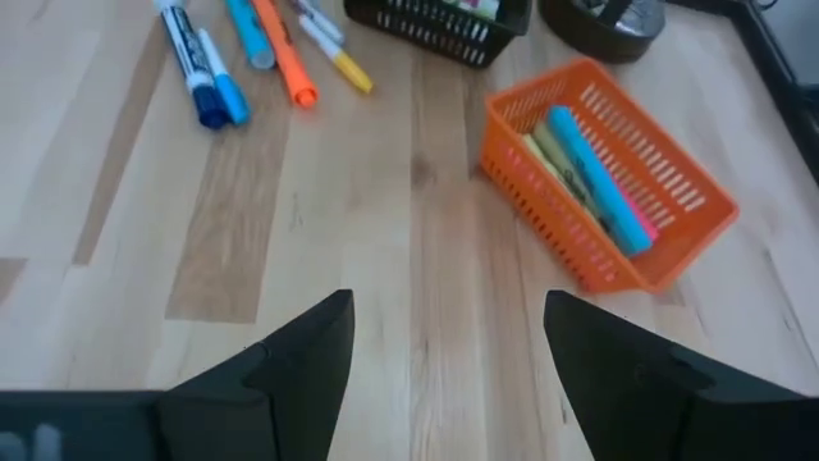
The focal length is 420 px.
**Question:** Gripper's trailing side when heading for the blue marker at (214, 117), camera view: right or left?
**Answer:** Right.

**Question:** Would swinging the camera left bring the white-capped marker at (228, 90) closer to the middle of the image?
**Answer:** Yes.

